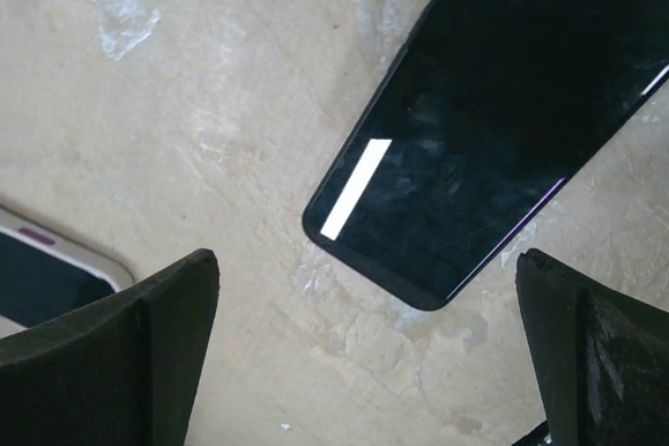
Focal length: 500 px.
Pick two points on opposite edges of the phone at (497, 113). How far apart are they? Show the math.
True size: about 7.1 cm
Edges: (403, 47), (578, 170)
Apparent size = sqrt((578 - 403)^2 + (170 - 47)^2) = 214 px
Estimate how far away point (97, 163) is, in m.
0.231
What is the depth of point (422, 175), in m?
0.183
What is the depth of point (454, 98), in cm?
16.6
